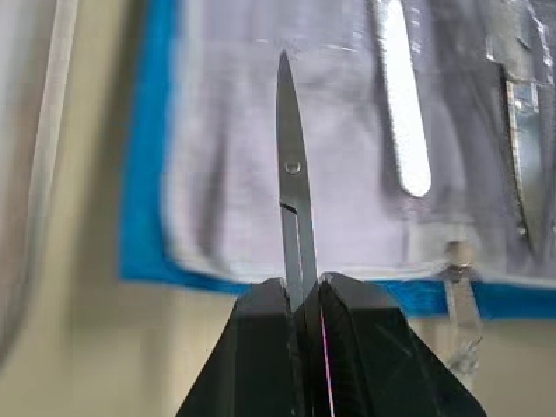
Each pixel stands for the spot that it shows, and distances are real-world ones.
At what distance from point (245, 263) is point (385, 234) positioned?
0.135 ft

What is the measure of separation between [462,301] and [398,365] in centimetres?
9.7

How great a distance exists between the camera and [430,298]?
15.6cm

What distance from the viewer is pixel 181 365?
147mm

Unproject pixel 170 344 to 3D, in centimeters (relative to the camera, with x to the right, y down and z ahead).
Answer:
(-3.0, 3.8, 14.9)

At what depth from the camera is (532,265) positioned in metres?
0.159

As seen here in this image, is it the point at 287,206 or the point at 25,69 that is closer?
the point at 287,206

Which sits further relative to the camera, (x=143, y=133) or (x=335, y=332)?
(x=143, y=133)

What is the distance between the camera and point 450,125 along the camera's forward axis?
0.563 ft

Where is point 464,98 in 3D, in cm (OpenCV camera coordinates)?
(5.7, -3.4, 17.5)

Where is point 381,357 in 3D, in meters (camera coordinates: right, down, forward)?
(0.013, 0.019, 0.069)

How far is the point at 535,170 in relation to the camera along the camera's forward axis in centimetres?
16.8

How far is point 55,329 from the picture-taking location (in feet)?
0.485

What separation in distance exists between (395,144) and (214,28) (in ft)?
0.222

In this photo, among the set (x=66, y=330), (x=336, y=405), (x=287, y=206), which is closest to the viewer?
(x=336, y=405)

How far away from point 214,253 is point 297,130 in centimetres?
4.9

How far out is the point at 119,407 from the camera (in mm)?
142

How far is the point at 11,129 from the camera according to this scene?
167 millimetres

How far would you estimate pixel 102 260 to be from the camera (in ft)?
0.507

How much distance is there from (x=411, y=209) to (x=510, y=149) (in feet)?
0.122

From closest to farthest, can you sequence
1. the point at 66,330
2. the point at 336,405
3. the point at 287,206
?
the point at 336,405 < the point at 287,206 < the point at 66,330

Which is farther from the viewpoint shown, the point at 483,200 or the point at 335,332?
the point at 483,200
